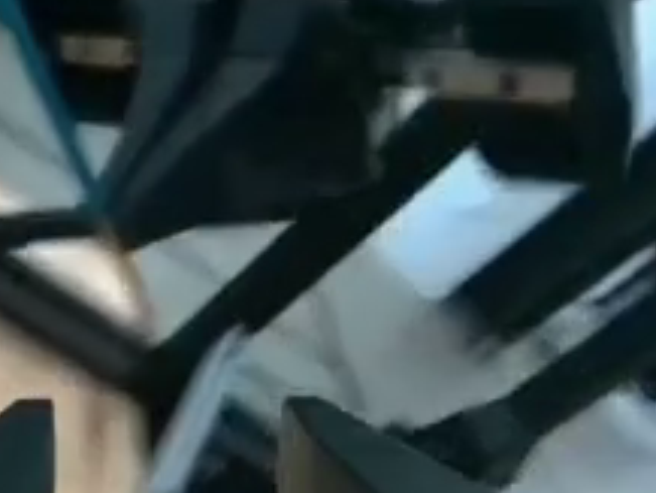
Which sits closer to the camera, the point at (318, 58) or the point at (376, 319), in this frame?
The point at (318, 58) is closer to the camera.

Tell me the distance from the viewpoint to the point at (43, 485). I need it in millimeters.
Estimated at 86 millimetres.

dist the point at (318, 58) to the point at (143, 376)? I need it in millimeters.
Straight line: 551 millimetres.

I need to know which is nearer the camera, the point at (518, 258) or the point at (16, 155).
The point at (16, 155) sits closer.

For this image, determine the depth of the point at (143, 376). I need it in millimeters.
It's roughly 768 millimetres from the lens.

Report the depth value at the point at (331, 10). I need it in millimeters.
Roughly 251 millimetres from the viewpoint.

